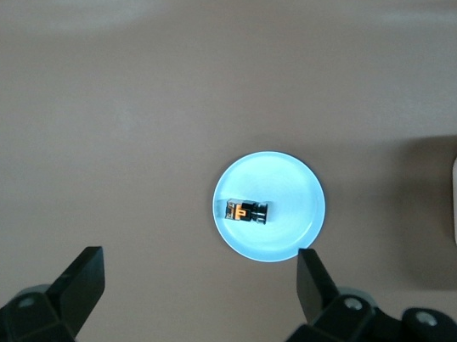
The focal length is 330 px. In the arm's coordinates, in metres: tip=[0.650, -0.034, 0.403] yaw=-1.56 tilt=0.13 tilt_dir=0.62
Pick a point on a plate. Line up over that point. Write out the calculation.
Plate: at (273, 178)
Going straight down, the gripper lands at: (233, 181)
Error right in the picture ≈ 0.070 m
Error up in the picture ≈ 0.005 m
Picture right, in the arm's axes = (cos(yaw), sin(yaw)) = (cos(-1.56), sin(-1.56)) = (0.011, -1.000)
Picture up, in the arm's axes = (-sin(yaw), cos(yaw)) = (1.000, 0.011)
Move = error right · picture right + error up · picture up = 0.070 · (0.011, -1.000) + 0.005 · (1.000, 0.011) = (0.006, -0.070) m
New position = tip + move = (0.650, -0.034) + (0.006, -0.070) = (0.656, -0.104) m
Distance to move = √(0.006² + (-0.070)²) = 0.070 m
Already lined up (within 0.02 m)? 0.070 ≥ 0.02, so no
